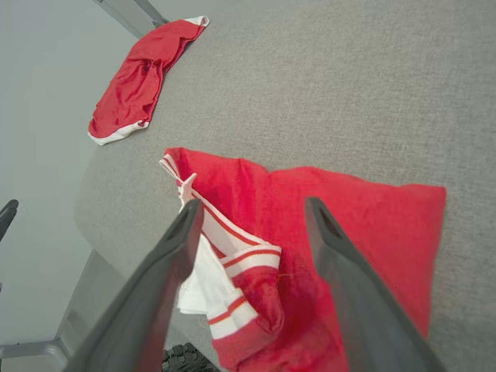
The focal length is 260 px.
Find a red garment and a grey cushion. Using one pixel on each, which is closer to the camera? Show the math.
Red garment: at (126, 104), depth ≈ 49.6 cm
Grey cushion: at (392, 92), depth ≈ 19.8 cm
Comparison: 19.8 < 49.6
Closer: grey cushion
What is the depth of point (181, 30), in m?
0.455
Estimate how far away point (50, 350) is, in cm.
85.5
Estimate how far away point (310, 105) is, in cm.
23.9
